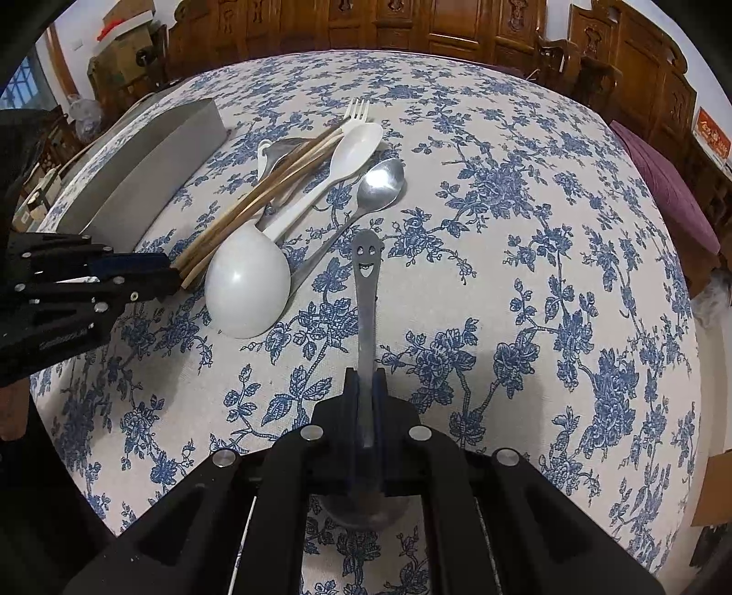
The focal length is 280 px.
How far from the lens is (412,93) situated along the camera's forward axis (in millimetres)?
281

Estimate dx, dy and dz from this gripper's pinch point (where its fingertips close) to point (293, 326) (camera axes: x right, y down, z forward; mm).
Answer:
(-39, -27, 16)

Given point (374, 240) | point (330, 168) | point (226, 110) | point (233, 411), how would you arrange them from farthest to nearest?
point (226, 110) > point (330, 168) > point (374, 240) > point (233, 411)

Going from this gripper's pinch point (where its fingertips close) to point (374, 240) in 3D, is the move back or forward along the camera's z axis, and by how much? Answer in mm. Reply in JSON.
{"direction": "forward", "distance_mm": 37}

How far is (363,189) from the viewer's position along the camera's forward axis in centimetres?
17.5

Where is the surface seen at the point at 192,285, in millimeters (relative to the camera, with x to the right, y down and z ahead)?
(-114, -16, 162)

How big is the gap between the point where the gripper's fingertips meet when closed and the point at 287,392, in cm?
3.9

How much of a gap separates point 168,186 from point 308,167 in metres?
0.142

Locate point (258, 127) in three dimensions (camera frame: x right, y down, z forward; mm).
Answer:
(-121, -208, 257)

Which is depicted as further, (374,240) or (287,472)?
(374,240)

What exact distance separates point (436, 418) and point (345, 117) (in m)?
0.285

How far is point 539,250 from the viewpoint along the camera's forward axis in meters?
0.160

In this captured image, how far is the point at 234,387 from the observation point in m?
0.131

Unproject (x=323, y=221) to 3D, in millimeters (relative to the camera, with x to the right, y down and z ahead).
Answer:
(-27, -57, 177)

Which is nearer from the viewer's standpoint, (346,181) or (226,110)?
(346,181)

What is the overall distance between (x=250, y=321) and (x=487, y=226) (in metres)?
0.157

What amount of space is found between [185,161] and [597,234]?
380mm

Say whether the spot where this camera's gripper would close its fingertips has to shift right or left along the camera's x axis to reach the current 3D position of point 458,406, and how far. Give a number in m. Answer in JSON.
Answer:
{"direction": "right", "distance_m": 0.044}

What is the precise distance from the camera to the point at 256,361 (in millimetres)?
138

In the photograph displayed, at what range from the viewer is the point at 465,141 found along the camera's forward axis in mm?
218

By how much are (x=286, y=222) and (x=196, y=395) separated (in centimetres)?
12.1

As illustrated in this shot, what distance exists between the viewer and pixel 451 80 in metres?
0.313

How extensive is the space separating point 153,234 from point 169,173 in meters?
0.062

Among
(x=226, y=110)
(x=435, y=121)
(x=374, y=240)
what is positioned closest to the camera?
(x=374, y=240)

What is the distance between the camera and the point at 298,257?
16.5 centimetres

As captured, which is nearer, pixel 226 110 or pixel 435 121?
pixel 435 121

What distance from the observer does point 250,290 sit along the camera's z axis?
13.8cm
